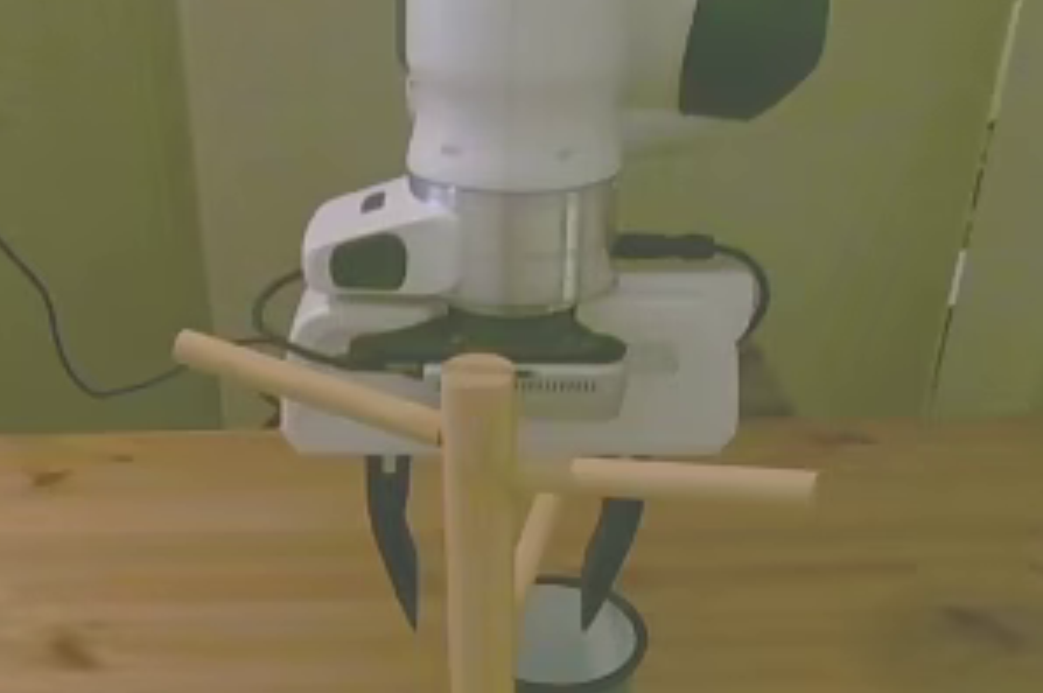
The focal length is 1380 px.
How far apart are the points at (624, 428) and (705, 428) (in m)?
0.04
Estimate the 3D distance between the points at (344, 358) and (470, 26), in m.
0.15
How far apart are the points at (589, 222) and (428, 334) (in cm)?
8.4
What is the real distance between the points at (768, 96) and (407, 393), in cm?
19.7
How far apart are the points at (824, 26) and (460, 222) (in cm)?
18.1
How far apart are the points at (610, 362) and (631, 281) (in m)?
0.04
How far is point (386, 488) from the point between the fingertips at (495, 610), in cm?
8.9
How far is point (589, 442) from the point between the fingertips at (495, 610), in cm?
10.7
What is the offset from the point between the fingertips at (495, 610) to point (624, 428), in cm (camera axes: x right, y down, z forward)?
4.9, -8.3, -7.0
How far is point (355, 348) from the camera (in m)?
0.59
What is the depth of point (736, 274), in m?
0.58
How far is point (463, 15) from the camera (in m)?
0.50
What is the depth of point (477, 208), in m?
0.53
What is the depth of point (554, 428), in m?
0.60
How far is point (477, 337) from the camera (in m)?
0.58
